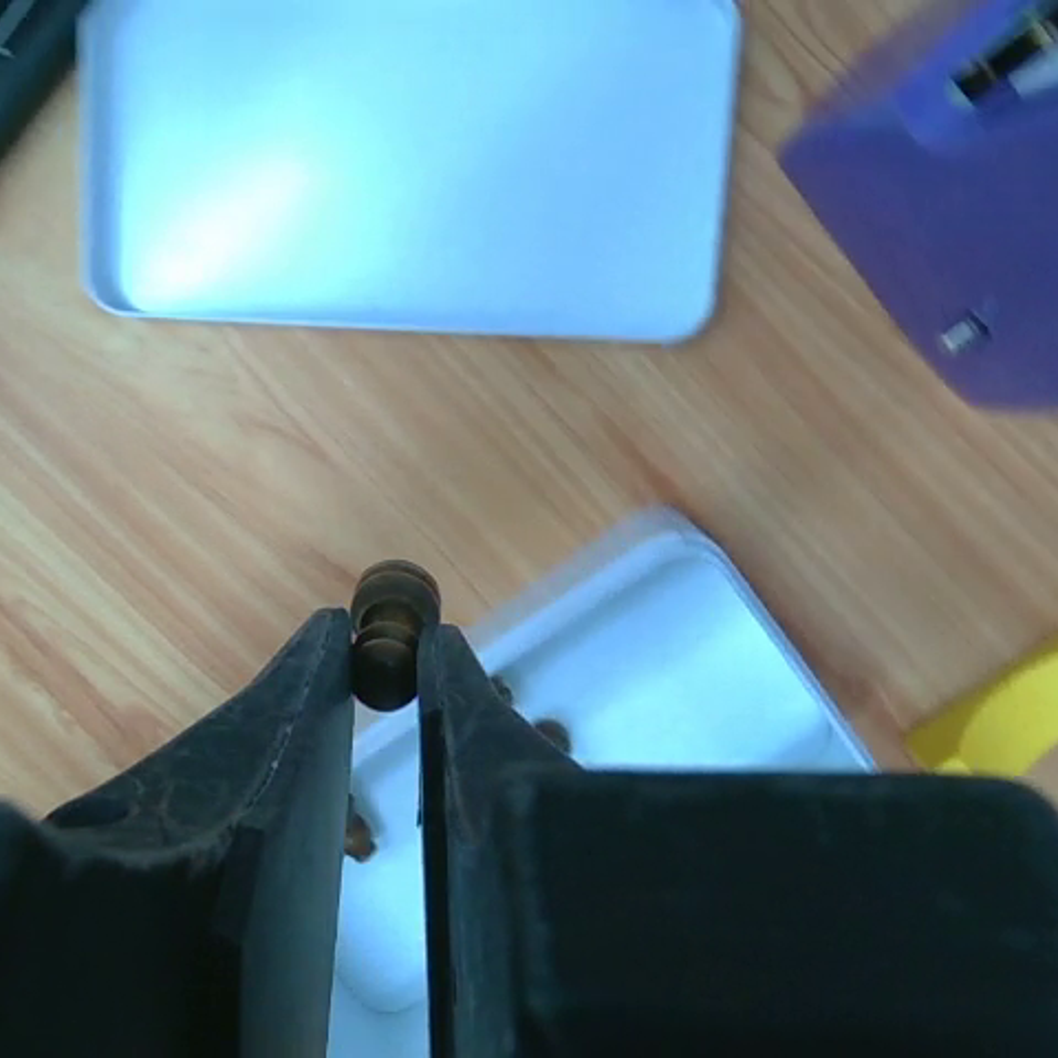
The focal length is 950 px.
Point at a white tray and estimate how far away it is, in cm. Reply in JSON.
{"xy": [375, 164], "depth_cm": 28.5}
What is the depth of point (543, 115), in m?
0.277
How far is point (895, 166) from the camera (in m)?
0.225
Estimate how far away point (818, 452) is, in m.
0.288
